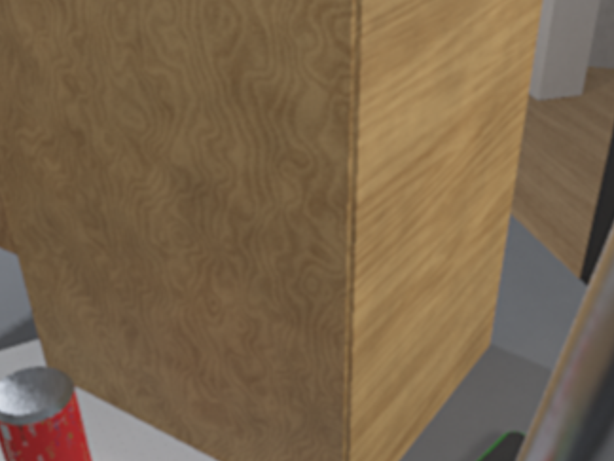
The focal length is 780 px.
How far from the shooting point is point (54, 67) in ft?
1.65

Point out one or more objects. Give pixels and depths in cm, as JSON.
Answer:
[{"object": "can", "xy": [48, 460], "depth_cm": 46.6}]

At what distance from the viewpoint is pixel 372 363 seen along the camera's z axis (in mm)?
493

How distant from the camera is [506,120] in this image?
58.0 centimetres

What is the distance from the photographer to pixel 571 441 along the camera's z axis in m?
0.33

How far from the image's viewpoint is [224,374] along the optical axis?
0.54 metres

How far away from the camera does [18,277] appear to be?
830mm

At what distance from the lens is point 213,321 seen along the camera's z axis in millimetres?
521

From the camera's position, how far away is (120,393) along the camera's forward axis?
24.96 inches
